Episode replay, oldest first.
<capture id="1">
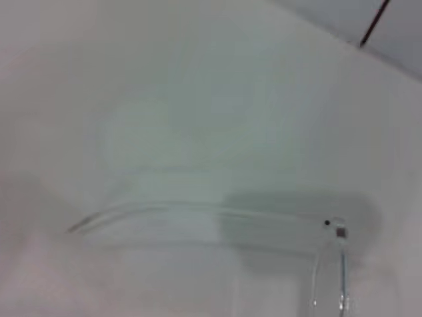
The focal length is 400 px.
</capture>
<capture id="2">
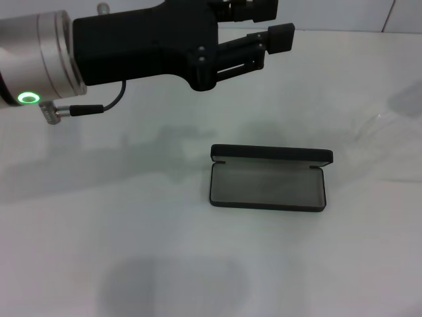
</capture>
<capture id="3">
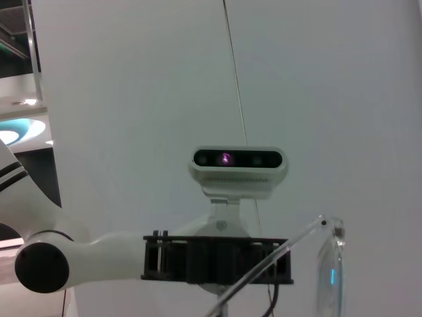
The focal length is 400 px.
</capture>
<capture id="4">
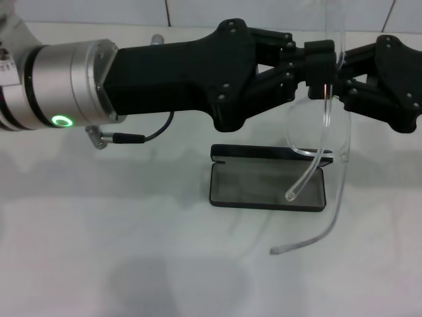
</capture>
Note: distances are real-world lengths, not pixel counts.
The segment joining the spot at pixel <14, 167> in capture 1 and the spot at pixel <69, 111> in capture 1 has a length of 54mm.
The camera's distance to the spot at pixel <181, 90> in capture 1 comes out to 307mm.
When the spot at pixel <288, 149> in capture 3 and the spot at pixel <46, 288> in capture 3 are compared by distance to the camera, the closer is the spot at pixel <46, 288> in capture 3.
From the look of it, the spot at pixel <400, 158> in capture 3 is 798mm from the camera.
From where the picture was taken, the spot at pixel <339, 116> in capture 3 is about 803mm away.
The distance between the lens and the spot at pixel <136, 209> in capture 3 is 821mm.
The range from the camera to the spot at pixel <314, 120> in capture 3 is 806mm.
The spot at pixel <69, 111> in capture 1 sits 294mm from the camera.
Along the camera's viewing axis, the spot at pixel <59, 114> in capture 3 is 830mm out.
